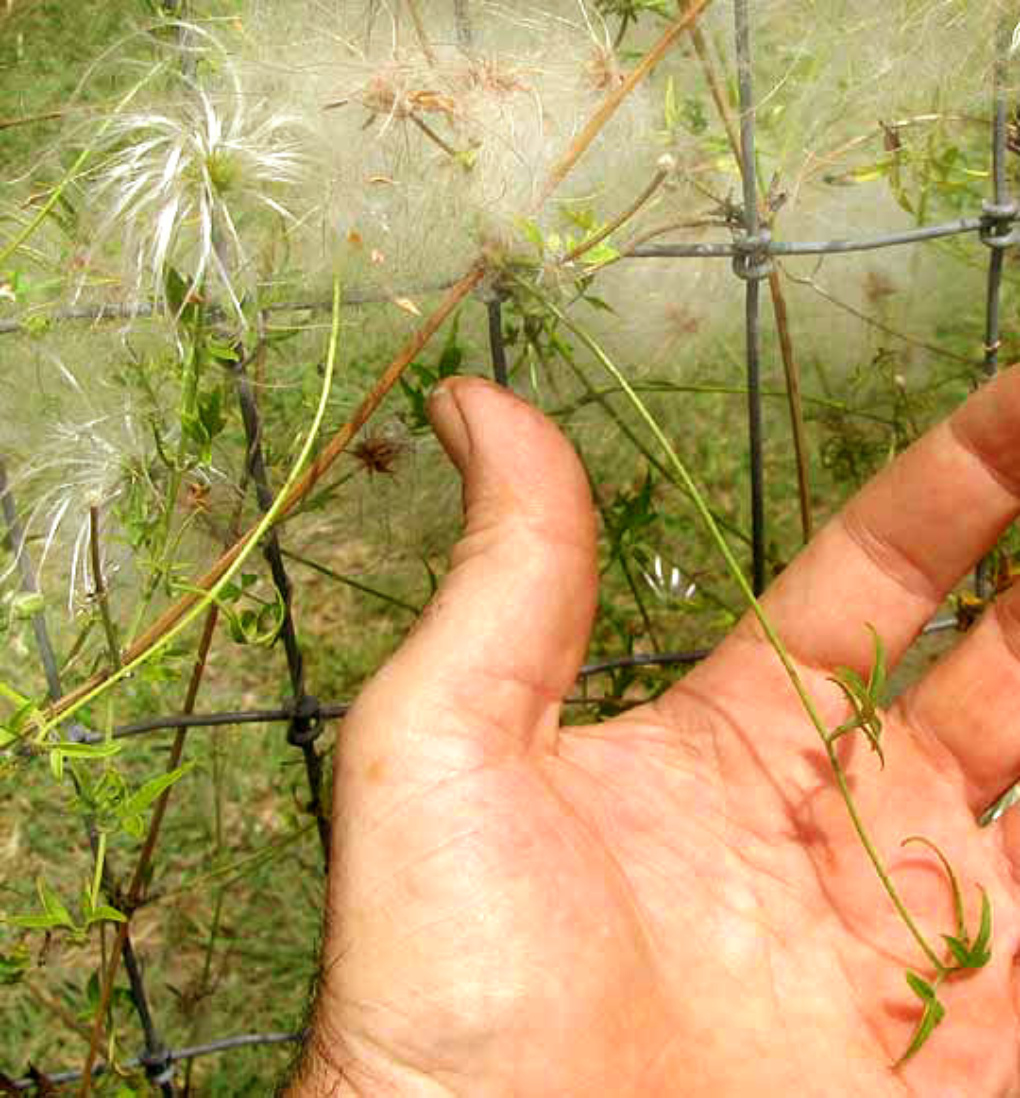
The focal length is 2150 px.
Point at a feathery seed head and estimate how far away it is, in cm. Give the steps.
Pixel: (195, 186)
Endpoints: (131, 278), (259, 101)
Span in the image = √((259 − 131)² + (278 − 101)²) = 218 px
True span ≈ 4.0 cm
Depth = focal length × true span ÷ span in the image = 2150 × 4.0 ÷ 218 = 39.4 cm
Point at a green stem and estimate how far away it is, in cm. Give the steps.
Pixel: (754, 609)
Endpoints: (516, 280), (941, 966)
Span in the image = √((941 − 516)² + (966 − 280)²) = 807 px
True span ≈ 14.9 cm
Depth = focal length × true span ÷ span in the image = 2150 × 14.9 ÷ 807 = 39.7 cm
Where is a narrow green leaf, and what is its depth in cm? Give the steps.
Pixel: (952, 885)
Endpoints: (922, 836), (969, 943)
Span in the image = √((969 − 922)² + (943 − 836)²) = 117 px
True span ≈ 2.2 cm
Depth = focal length × true span ÷ span in the image = 2150 × 2.2 ÷ 117 = 40.4 cm
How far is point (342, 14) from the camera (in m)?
0.408
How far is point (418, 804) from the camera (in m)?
0.392
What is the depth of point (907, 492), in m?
0.436
